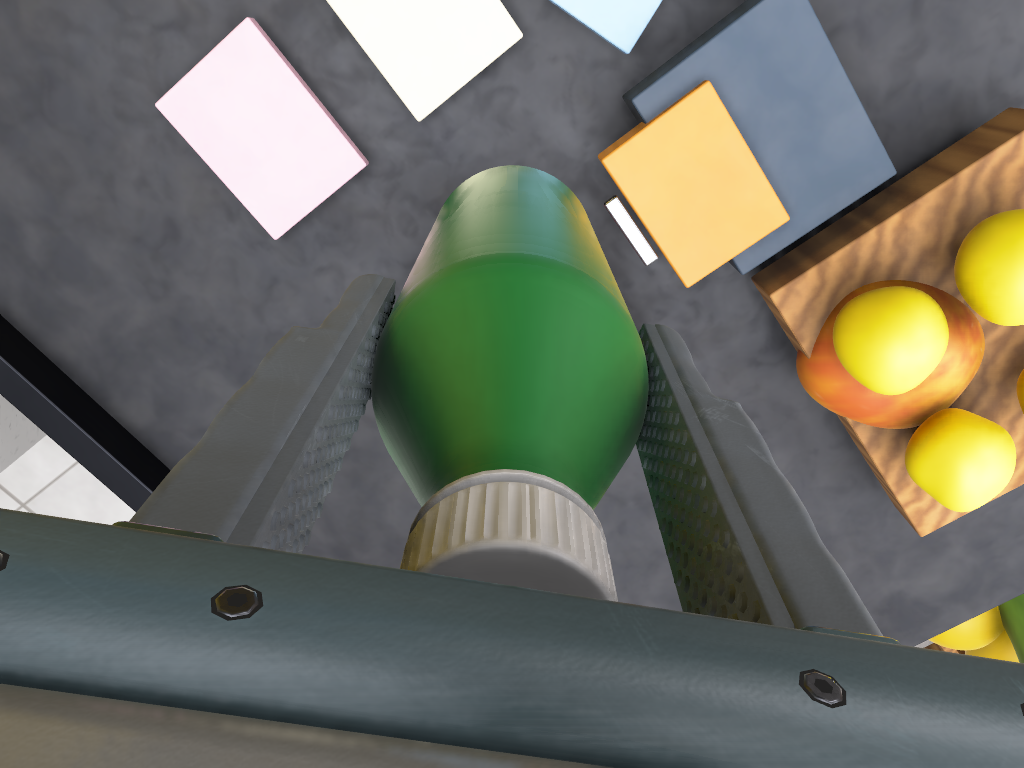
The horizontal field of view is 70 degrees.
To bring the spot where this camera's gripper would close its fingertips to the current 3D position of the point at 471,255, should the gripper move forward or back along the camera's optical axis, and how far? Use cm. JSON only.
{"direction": "back", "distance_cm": 3.4}

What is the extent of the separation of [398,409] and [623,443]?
49 millimetres

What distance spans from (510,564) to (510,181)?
0.193 metres

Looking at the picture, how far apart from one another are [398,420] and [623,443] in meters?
0.049

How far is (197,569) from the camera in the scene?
73mm

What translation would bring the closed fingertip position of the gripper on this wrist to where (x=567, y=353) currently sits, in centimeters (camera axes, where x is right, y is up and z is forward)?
(1.1, -0.6, -5.8)

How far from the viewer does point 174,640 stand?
2.55 inches

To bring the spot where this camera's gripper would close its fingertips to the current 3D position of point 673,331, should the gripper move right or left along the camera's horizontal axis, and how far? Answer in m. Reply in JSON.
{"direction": "right", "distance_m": 0.044}

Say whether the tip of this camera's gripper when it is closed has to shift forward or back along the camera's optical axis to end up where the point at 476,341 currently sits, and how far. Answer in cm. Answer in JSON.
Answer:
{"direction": "back", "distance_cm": 5.8}

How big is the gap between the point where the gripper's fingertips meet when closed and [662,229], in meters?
0.370

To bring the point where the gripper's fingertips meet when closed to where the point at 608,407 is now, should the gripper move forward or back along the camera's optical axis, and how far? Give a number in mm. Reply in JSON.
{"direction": "back", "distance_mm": 56}

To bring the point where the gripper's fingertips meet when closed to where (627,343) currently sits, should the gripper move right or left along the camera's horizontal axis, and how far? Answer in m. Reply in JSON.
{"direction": "right", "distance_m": 0.026}

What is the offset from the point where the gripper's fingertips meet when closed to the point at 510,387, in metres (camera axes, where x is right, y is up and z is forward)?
(-0.001, -0.013, -0.068)

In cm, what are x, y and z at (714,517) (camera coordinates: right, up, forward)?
(3.5, -2.3, 12.6)

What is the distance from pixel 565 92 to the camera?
561 mm

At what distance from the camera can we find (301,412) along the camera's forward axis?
0.125 meters

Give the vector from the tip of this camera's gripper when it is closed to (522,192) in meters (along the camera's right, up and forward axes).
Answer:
(0.003, 0.052, 0.039)

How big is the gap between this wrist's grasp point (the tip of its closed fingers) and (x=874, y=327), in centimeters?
37.8

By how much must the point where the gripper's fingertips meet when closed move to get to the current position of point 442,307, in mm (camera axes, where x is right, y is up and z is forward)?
(-16, 4, -47)

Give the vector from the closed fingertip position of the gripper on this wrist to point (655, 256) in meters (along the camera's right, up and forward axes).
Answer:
(0.110, 0.086, 0.356)
